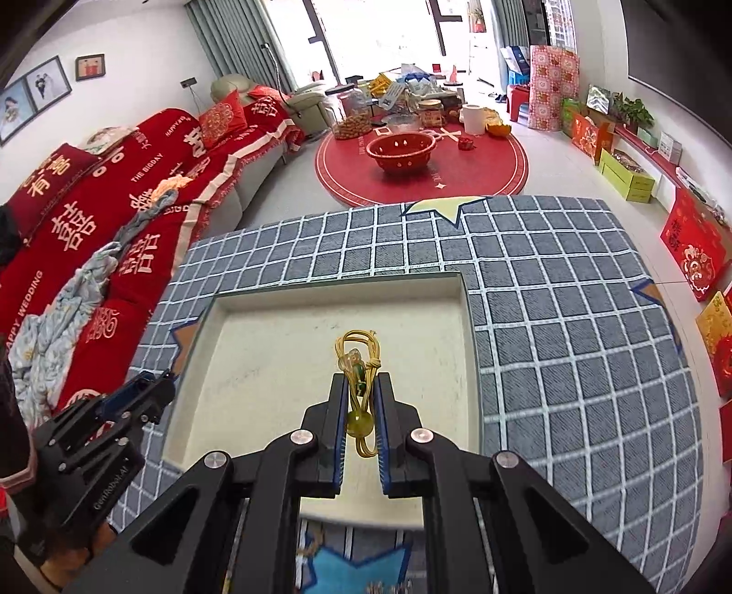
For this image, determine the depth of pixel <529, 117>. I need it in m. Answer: 1.568 m
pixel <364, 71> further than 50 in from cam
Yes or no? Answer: Yes
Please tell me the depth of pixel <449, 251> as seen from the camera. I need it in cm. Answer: 30.8 cm
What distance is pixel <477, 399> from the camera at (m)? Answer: 0.182 m
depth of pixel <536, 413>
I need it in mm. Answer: 184 mm
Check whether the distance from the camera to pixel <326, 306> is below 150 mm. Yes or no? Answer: No
